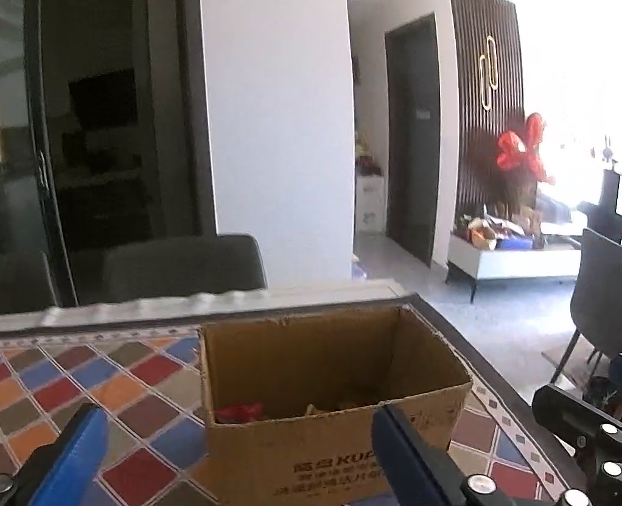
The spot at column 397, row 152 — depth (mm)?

Estimated at 3583 millimetres.

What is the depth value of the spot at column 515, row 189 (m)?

Roughly 2.553 metres from the viewpoint.

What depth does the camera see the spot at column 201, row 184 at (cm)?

Roughly 143.2 centimetres.

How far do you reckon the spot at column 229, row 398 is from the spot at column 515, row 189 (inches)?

Just about 110.8 inches.

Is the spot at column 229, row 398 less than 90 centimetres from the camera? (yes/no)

Yes

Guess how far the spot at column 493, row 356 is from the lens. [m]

I'd say 1.842 metres.

